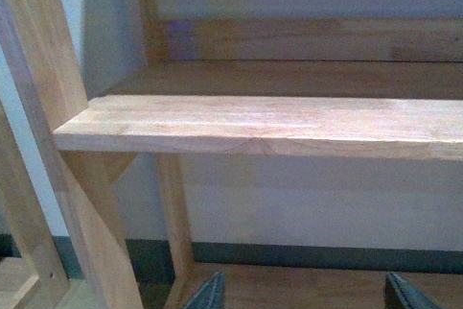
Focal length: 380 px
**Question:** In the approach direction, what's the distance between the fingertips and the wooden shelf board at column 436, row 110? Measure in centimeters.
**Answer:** 26.7 cm

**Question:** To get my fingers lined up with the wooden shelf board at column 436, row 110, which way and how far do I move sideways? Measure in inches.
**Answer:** right by 5.6 in

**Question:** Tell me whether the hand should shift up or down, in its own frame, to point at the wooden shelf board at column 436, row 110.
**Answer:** down

